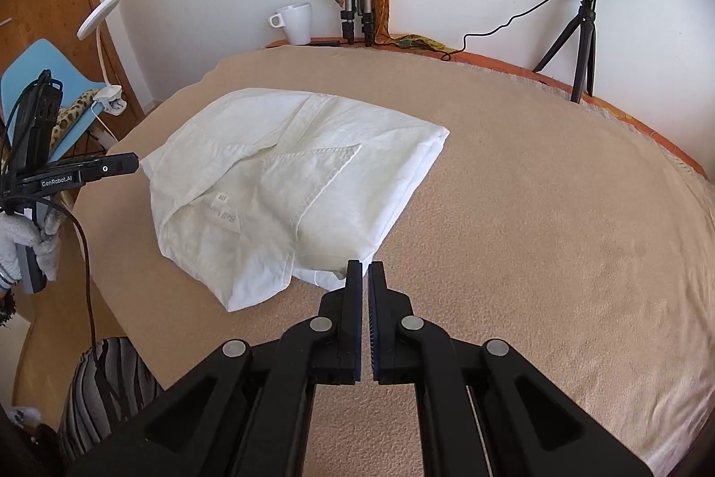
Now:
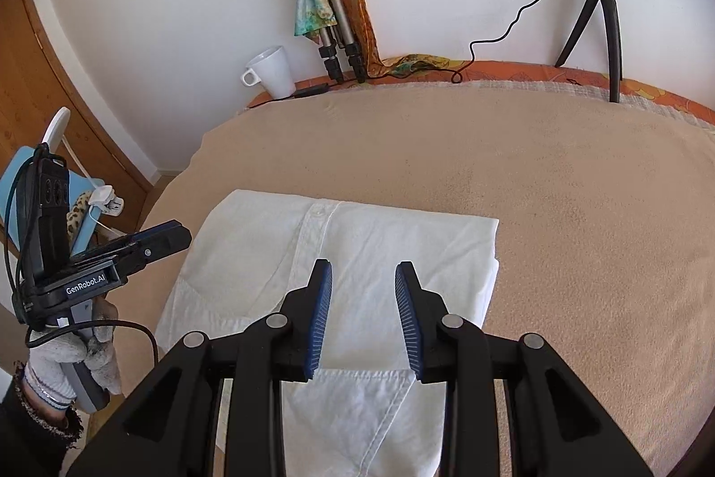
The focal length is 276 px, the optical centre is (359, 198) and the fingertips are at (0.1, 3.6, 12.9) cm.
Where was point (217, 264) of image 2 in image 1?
[227, 116]
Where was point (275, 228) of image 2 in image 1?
[285, 99]
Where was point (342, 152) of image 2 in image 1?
[343, 81]
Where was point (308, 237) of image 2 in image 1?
[311, 105]
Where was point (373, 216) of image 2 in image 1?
[358, 102]
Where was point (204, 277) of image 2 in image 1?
[213, 123]
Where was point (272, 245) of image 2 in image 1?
[280, 109]
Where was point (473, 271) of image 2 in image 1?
[421, 135]
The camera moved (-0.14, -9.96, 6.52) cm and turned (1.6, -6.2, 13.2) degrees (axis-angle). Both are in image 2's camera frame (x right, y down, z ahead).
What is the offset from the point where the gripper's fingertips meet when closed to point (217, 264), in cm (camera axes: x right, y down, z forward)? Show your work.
Same point in image 1: (227, 116)
Lens distortion: too large to triangulate
Depth ≈ 25.1 cm
Right of the camera ≈ -14.7 cm
Down from the camera ≈ 6.8 cm
Offset = (right, down, depth) - fingertips = (-14.7, 6.8, 25.1) - (0.1, 3.6, 12.9) = (-14.8, 3.2, 12.2) cm
Is that point where the fingertips would close? no
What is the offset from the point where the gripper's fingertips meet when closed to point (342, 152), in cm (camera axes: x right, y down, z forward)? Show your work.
Same point in image 1: (343, 81)
Lens distortion: too large to triangulate
Depth ≈ 32.0 cm
Right of the camera = (x - centre x) * depth / focal length = (342 - 359) * 32.0 / 276 = -2.0 cm
Down from the camera = (y - centre y) * depth / focal length = (152 - 198) * 32.0 / 276 = -5.3 cm
Offset = (right, down, depth) - fingertips = (-2.0, -5.3, 32.0) - (0.1, 3.6, 12.9) = (-2.1, -8.9, 19.1) cm
Is that point where the fingertips would close? no
